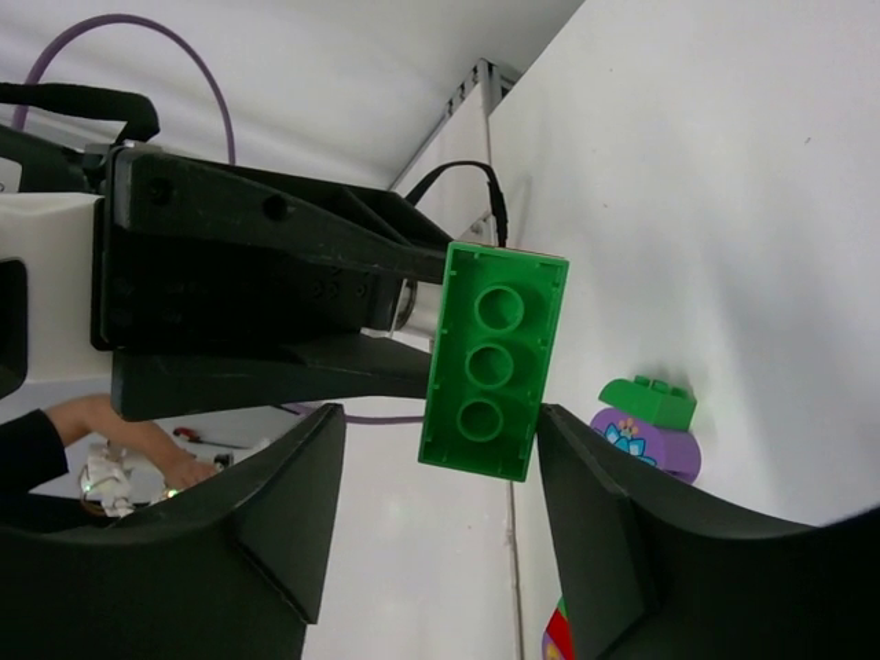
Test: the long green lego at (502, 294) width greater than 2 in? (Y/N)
N.
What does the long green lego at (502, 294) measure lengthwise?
2.4 in.
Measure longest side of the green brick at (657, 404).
That's around 2.0 in.
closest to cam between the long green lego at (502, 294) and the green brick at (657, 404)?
Going with the long green lego.
